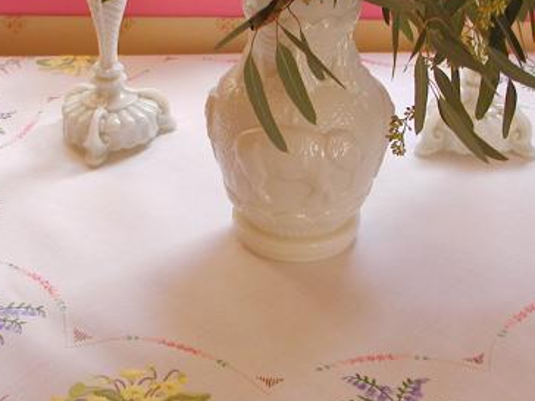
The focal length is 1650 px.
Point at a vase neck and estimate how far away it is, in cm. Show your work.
Pixel: (309, 27)
Edge pixels: (252, 33), (353, 31)
Span in the image = √((353 − 252)² + (33 − 31)²) = 101 px
True span ≈ 9.0 cm
Distance = focal length × true span ÷ span in the image = 1650 × 9.0 ÷ 101 = 147.0 cm
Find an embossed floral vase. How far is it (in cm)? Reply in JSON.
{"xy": [318, 153], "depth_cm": 148.0}
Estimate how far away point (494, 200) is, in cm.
168.5
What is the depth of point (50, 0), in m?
2.112
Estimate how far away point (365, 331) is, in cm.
145.6
